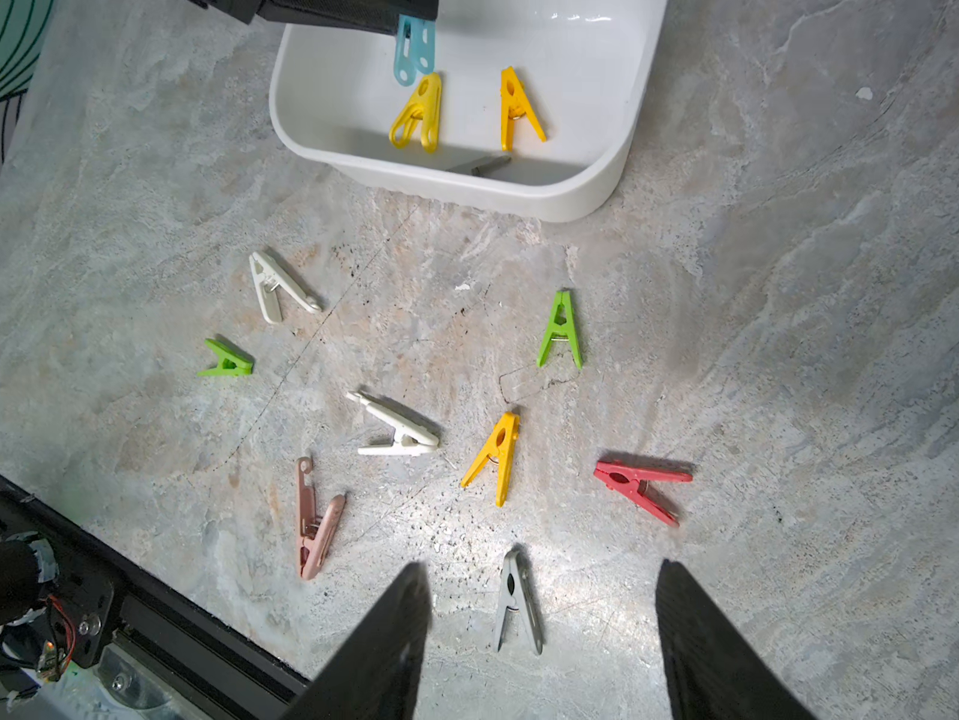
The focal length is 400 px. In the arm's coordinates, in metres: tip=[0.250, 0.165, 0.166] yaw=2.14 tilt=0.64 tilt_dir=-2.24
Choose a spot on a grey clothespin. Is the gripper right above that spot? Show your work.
Grey clothespin: pixel (513, 581)
Going straight down, the gripper lands at: (596, 480)
Offset right in the picture ~ -0.055 m
Offset up in the picture ~ -0.062 m
Picture right, in the arm's axes = (cos(yaw), sin(yaw)) = (cos(2.14), sin(2.14)) = (-0.539, 0.842)
Picture up, in the arm's axes = (-sin(yaw), cos(yaw)) = (-0.842, -0.539)
Move = offset right * picture right + offset up * picture up = -0.055 * (-0.539, 0.842) + (-0.062) * (-0.842, -0.539) = (0.082, -0.013) m
Goal = tip + move = (0.250, 0.165) + (0.082, -0.013) = (0.332, 0.152) m
Distance to move = sqrt(0.082**2 + (-0.013)**2) = 0.083 m
Lined up (within 0.02 m)? 0.083 >= 0.02, so no
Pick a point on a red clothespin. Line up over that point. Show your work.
Red clothespin: pixel (626, 478)
Going straight down, the gripper lands at: (596, 480)
Offset right in the picture ~ 0.017 m
Offset up in the picture ~ 0.001 m
Picture right, in the arm's axes = (cos(yaw), sin(yaw)) = (cos(2.14), sin(2.14)) = (-0.539, 0.842)
Picture up, in the arm's axes = (-sin(yaw), cos(yaw)) = (-0.842, -0.539)
Move = offset right * picture right + offset up * picture up = 0.017 * (-0.539, 0.842) + 0.001 * (-0.842, -0.539) = (-0.010, 0.014) m
Goal = tip + move = (0.250, 0.165) + (-0.010, 0.014) = (0.240, 0.179) m
Distance to move = sqrt((-0.010)**2 + 0.014**2) = 0.017 m
Already lined up (within 0.02 m)? 0.017 < 0.02, so yes
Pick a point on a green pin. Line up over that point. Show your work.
Green pin: pixel (561, 323)
Going straight down, the gripper lands at: (596, 480)
Offset right in the picture ~ -0.023 m
Offset up in the picture ~ 0.093 m
Picture right, in the arm's axes = (cos(yaw), sin(yaw)) = (cos(2.14), sin(2.14)) = (-0.539, 0.842)
Picture up, in the arm's axes = (-sin(yaw), cos(yaw)) = (-0.842, -0.539)
Move = offset right * picture right + offset up * picture up = -0.023 * (-0.539, 0.842) + 0.093 * (-0.842, -0.539) = (-0.066, -0.069) m
Goal = tip + move = (0.250, 0.165) + (-0.066, -0.069) = (0.184, 0.096) m
Distance to move = sqrt((-0.066)**2 + (-0.069)**2) = 0.095 m
Already lined up (within 0.02 m)? 0.095 >= 0.02, so no
